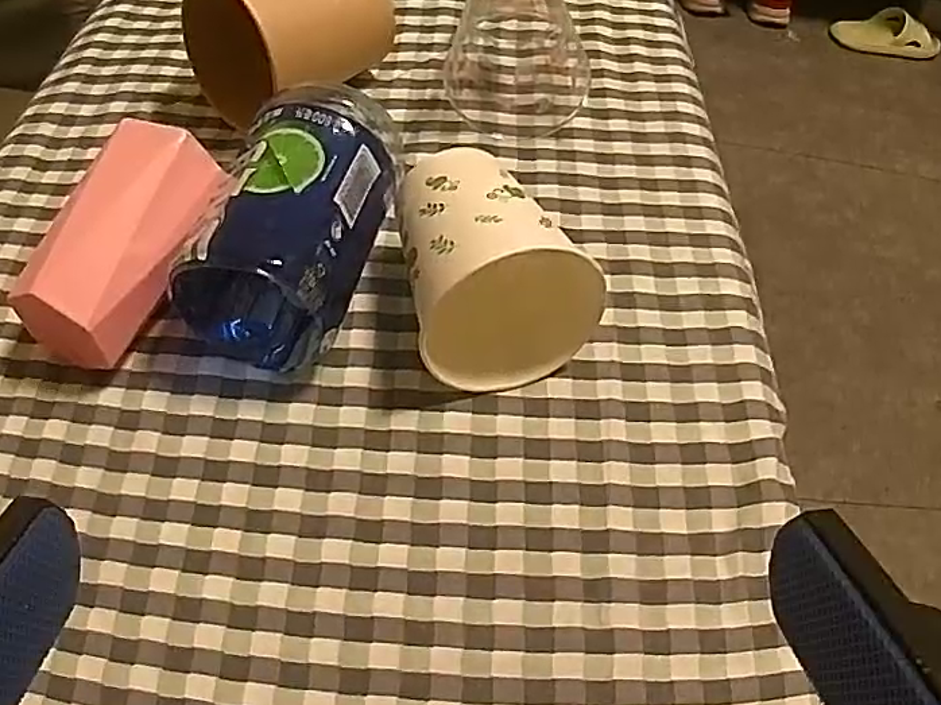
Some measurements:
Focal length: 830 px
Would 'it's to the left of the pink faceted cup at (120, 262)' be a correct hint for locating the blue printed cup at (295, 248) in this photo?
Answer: No.
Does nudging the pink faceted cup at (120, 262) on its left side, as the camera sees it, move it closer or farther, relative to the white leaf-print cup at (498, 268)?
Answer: Closer.
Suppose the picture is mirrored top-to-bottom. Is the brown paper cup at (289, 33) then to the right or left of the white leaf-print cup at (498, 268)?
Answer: Left.
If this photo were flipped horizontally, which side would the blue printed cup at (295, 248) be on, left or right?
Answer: Right.
